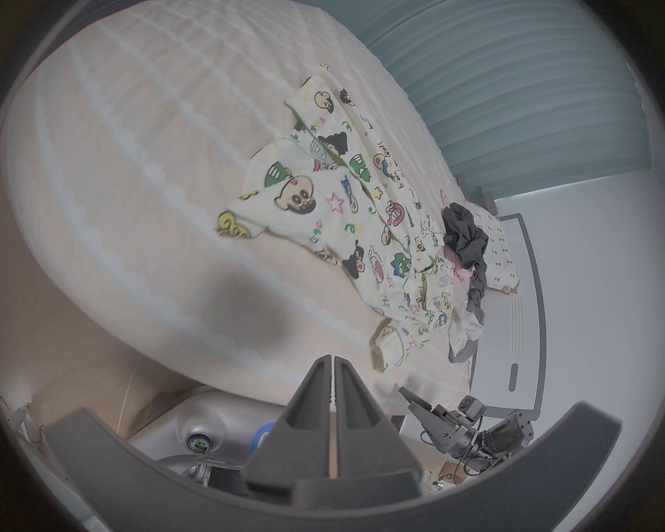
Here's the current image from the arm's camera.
Relative to the camera, point (443,268) sits at a depth of forty-four centimetres.
For point (180,227) versus point (409,335), the deeper object is point (409,335).
The image puts point (430,220) at a depth of forty-six centimetres.
Looking through the camera, point (288,320) is about eighteen centimetres away.
As far as I can tell, point (185,194) is twelve centimetres from the camera.
